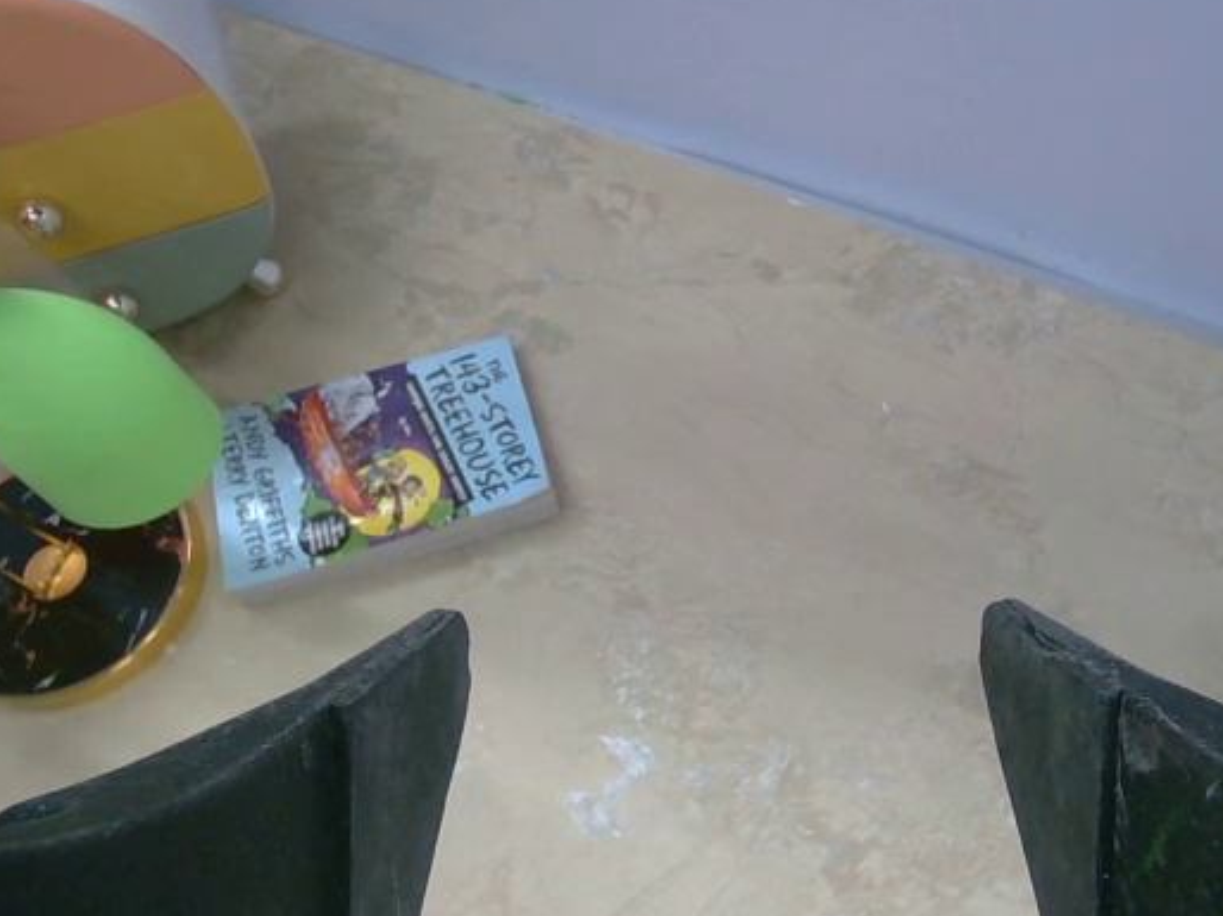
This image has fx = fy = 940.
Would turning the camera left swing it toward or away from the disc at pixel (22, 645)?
Toward.
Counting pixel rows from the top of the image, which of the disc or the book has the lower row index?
The book.
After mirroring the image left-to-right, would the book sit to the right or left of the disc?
Left.
